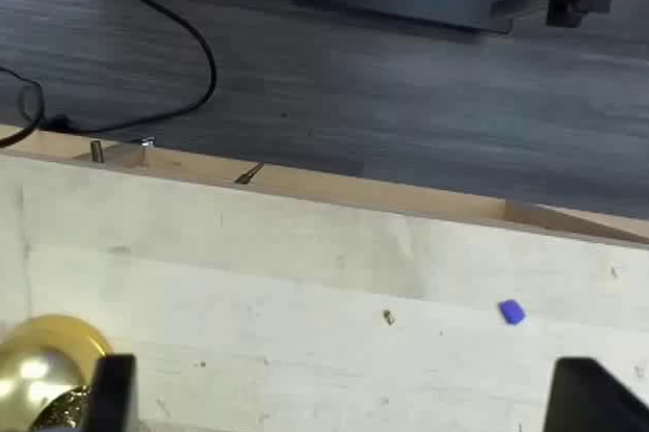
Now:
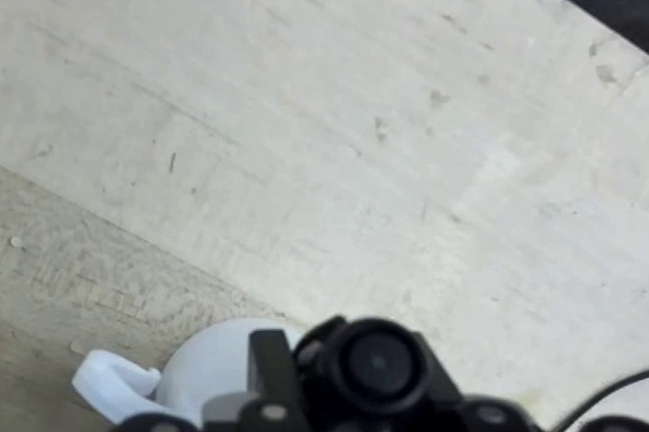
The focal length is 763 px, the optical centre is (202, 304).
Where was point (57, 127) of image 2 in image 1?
[452, 431]
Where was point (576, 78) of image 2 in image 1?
out of view
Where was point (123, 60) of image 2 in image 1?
[478, 387]
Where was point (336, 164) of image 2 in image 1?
hidden
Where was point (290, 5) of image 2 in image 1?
[564, 328]
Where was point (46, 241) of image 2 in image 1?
out of view
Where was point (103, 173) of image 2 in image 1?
out of view
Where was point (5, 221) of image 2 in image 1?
out of view
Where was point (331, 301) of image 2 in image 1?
out of view
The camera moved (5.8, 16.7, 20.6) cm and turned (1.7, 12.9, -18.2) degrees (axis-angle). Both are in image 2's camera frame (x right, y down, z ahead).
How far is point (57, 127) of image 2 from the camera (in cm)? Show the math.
Same point in image 1: (452, 431)
Lens distortion: small
Without the rotation = (452, 431) rotated by (-1.7, -12.9, 18.2) degrees = (223, 492)
Shift in y = 492 - 127 = 365 px
Pixels from centre = 492 - 304 = 188 px
Depth = (focal length × move down - pixels from centre × move ahead) / shift = (763 × 16.7 - 188 × 20.6) / 365 = (12742.1 - 3872.8) / 365 = 8869.3 / 365 = 24.3 cm
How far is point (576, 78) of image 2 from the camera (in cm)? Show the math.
Same point in image 1: out of view, so can't triangulate
Depth ≈ 25.8 cm
